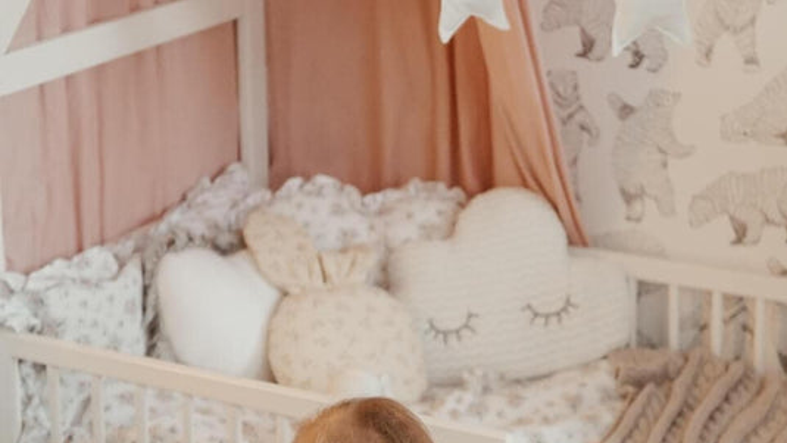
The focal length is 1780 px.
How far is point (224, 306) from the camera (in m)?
2.961
